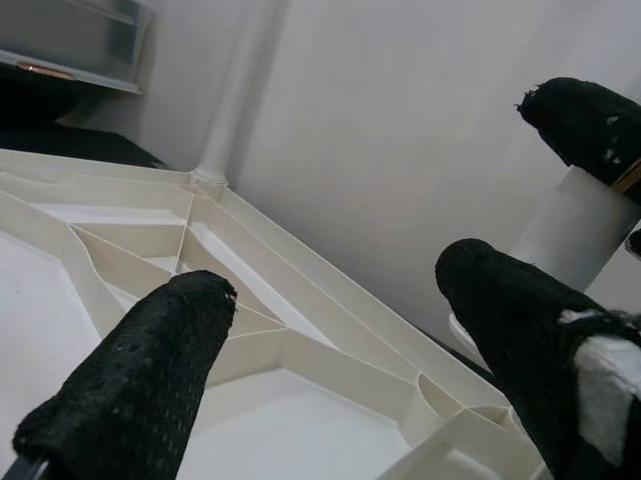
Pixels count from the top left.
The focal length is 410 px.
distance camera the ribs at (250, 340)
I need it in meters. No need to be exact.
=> 0.28
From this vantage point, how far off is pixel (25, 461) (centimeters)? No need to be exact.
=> 5
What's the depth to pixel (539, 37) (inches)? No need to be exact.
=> 16
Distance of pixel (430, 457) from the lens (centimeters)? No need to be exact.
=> 24
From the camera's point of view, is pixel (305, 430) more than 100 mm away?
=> Yes.
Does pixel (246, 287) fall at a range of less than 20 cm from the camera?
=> No.
